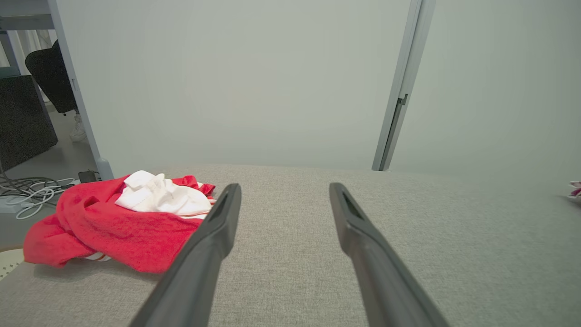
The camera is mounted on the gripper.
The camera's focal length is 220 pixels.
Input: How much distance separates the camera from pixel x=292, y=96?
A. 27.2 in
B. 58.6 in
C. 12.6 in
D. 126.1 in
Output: A
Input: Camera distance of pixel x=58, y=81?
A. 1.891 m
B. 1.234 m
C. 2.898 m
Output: B
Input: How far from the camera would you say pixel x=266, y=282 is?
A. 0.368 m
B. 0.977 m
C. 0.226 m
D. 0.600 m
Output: C
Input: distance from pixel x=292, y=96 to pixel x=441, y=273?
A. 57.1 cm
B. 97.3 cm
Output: A
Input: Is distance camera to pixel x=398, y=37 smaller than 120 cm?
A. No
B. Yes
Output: B
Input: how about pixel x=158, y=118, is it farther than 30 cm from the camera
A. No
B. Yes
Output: B
